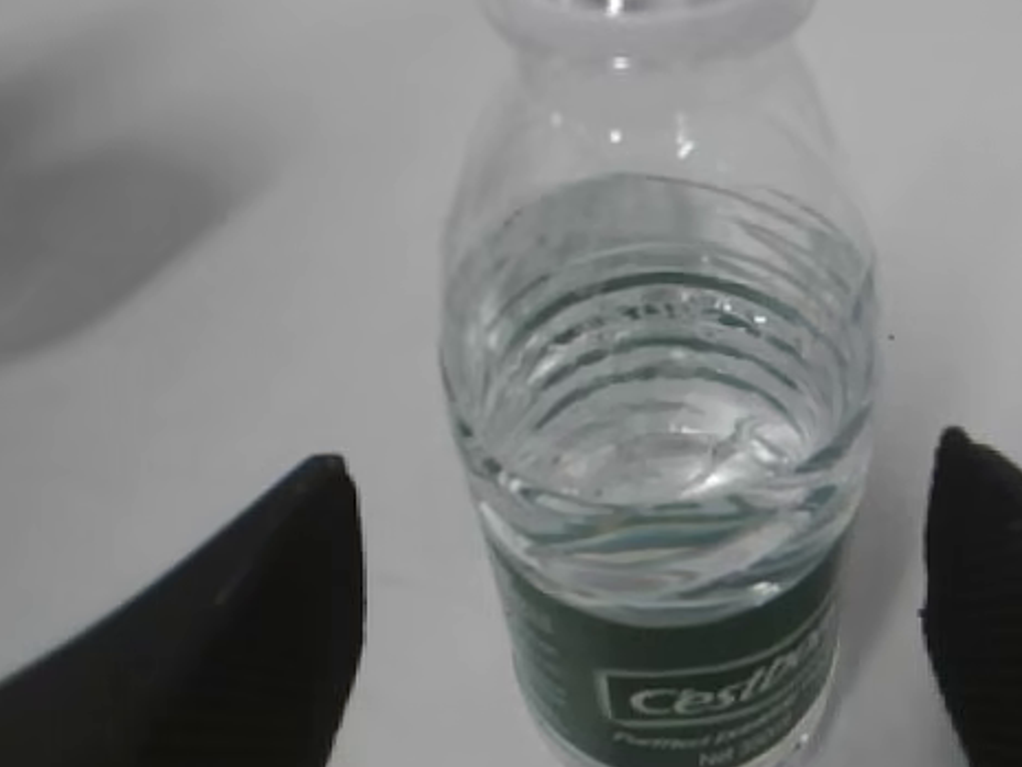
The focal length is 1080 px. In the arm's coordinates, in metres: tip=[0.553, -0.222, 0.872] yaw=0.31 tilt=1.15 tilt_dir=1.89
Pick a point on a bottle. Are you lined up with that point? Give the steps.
Bottle: at (684, 124)
Going straight down, the gripper lands at: (642, 622)
Offset right in the image ≈ 0.017 m
Offset up in the image ≈ 0.212 m
Image right, in the arm's axes = (cos(yaw), sin(yaw)) = (cos(0.31), sin(0.31)) = (0.952, 0.305)
Image up, in the arm's axes = (-sin(yaw), cos(yaw)) = (-0.305, 0.952)
Move = offset right × image right + offset up × image up = 0.017 × (0.952, 0.305) + 0.212 × (-0.305, 0.952) = (-0.048, 0.207) m
New position = tip + move = (0.553, -0.222) + (-0.048, 0.207) = (0.505, -0.015) m
Length of the move = √((-0.048)² + 0.207²) = 0.212 m
Lined up (within 0.02 m)? 0.212 ≥ 0.02, so no
